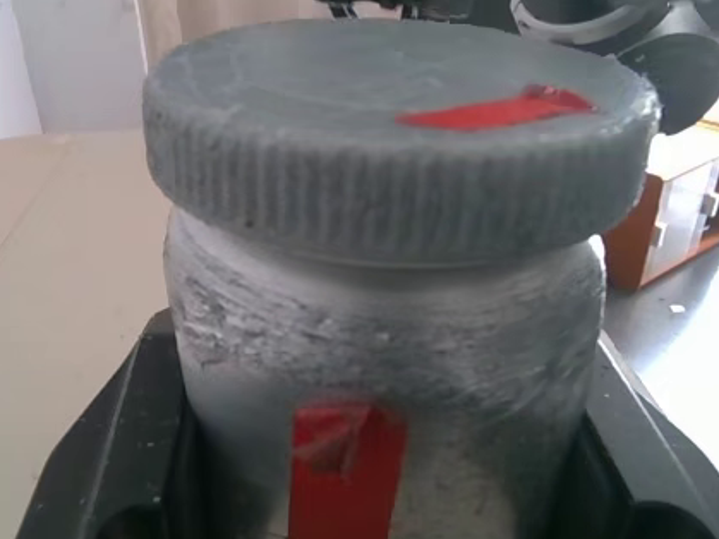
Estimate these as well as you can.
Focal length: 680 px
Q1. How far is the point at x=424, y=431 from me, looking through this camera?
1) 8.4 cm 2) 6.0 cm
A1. 2

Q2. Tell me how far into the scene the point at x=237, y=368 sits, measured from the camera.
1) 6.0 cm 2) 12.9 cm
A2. 1

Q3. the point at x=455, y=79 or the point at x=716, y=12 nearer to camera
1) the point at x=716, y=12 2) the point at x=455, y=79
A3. 2

